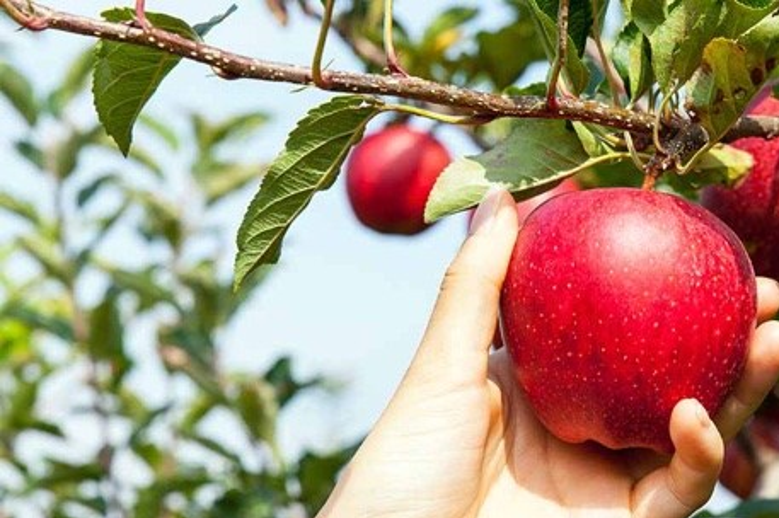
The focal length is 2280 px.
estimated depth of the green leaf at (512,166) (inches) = 28.1
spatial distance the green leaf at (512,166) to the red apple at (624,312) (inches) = 2.6
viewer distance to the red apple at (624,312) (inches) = 26.9
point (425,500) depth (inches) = 29.6
